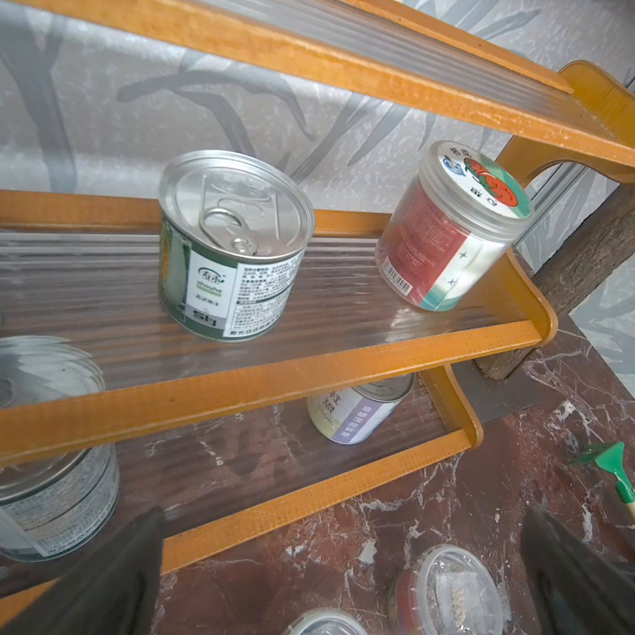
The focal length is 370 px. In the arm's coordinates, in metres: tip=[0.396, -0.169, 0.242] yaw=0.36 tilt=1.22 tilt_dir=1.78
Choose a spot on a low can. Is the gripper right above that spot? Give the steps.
Low can: at (30, 508)
Spot straight below the gripper: (220, 617)
Offset right in the image ≈ -0.103 m
Offset up in the image ≈ 0.026 m
Image right, in the arm's axes = (cos(yaw), sin(yaw)) = (cos(0.36), sin(0.36)) = (0.936, 0.352)
Image up, in the arm's axes = (-sin(yaw), cos(yaw)) = (-0.352, 0.936)
Move = offset right · image right + offset up · image up = -0.103 · (0.936, 0.352) + 0.026 · (-0.352, 0.936) = (-0.106, -0.012) m
Goal = tip + move = (0.396, -0.169) + (-0.106, -0.012) = (0.290, -0.181) m
Distance to move = √((-0.106)² + (-0.012)²) = 0.107 m
Lined up (within 0.02 m)? 0.107 ≥ 0.02, so no
